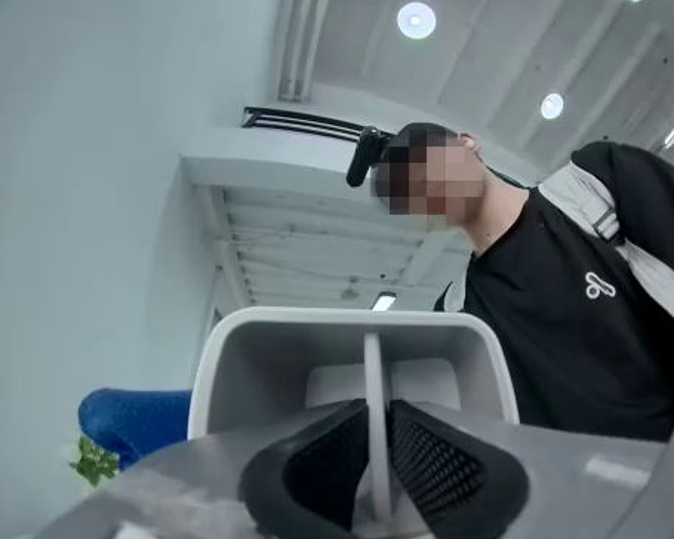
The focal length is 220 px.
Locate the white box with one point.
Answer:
(338, 342)

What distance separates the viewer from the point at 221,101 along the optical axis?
1.411 m

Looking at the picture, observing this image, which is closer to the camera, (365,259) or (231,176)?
(231,176)

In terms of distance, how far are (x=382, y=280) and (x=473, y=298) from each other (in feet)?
7.453

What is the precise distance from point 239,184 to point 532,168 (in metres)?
5.158

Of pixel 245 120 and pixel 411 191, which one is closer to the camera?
pixel 411 191

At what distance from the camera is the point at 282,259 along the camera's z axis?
7.428ft

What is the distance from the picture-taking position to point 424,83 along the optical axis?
2833 millimetres

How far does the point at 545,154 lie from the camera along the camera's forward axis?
10.250ft

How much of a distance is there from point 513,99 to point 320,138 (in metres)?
3.673

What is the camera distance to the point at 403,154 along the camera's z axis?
32.3 cm

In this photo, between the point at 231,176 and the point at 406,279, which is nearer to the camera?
the point at 231,176

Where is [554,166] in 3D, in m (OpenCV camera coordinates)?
(4.511, -2.359, 3.254)

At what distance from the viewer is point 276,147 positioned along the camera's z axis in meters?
1.323

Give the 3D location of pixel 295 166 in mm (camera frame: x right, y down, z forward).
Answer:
(-250, -597, 1262)

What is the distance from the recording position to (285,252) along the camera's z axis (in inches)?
85.86

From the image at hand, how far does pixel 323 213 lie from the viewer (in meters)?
1.842

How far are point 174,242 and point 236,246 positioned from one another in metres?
0.860
